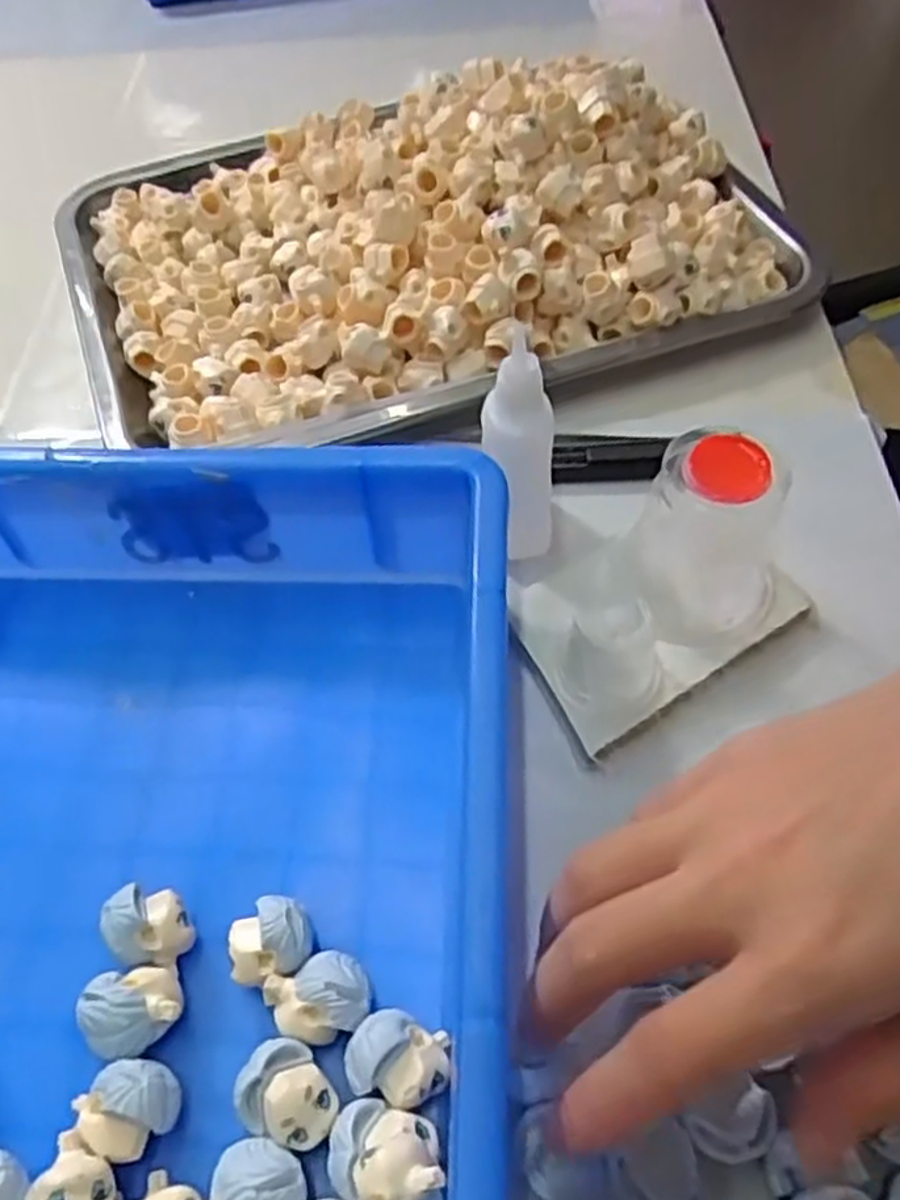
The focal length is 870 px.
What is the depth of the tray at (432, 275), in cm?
44.1
